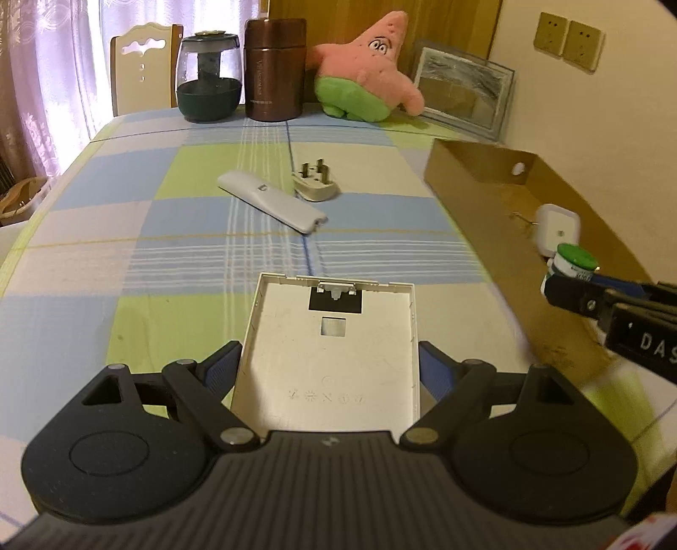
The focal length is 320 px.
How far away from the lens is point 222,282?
267 millimetres

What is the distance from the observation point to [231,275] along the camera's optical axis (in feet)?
0.896

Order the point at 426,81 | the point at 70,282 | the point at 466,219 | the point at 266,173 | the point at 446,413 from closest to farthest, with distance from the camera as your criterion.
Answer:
the point at 446,413, the point at 70,282, the point at 466,219, the point at 266,173, the point at 426,81

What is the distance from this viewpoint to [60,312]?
0.213 m

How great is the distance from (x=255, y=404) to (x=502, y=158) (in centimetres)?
47.9

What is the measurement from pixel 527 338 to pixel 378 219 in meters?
0.205

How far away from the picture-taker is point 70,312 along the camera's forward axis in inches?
8.52

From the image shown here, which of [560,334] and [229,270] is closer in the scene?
[560,334]

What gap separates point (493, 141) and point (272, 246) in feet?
1.812

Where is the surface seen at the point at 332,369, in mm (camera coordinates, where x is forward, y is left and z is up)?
(145, -2, -48)

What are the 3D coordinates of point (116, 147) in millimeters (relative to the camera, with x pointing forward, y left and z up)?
(428, 369, 211)

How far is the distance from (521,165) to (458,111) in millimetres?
220

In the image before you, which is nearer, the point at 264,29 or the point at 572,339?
the point at 572,339

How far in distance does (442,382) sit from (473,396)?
38 mm

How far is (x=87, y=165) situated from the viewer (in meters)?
0.383

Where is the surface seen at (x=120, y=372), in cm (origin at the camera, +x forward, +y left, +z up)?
(7.8, 6.4, -3.2)

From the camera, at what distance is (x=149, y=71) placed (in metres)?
0.902

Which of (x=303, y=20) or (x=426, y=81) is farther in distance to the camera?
(x=426, y=81)

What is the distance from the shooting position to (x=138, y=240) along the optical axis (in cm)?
28.8

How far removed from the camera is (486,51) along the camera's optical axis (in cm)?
55.1

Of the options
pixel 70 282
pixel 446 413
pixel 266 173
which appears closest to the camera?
pixel 446 413

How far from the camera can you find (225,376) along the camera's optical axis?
122mm

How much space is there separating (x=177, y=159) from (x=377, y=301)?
1.267 feet
